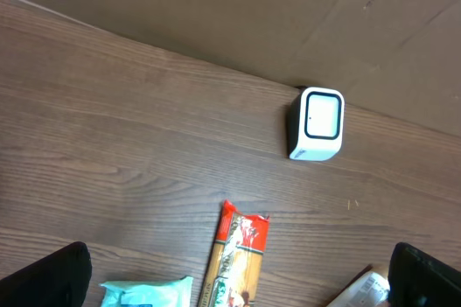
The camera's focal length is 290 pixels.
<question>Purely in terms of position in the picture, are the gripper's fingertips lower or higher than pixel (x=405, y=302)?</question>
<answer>higher</answer>
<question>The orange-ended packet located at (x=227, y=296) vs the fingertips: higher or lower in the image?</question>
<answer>lower</answer>
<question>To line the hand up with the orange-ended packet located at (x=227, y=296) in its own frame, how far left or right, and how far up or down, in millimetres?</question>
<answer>13 to the left, 305 down</answer>
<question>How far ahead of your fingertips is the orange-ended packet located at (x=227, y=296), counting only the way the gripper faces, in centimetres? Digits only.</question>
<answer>22.2</answer>
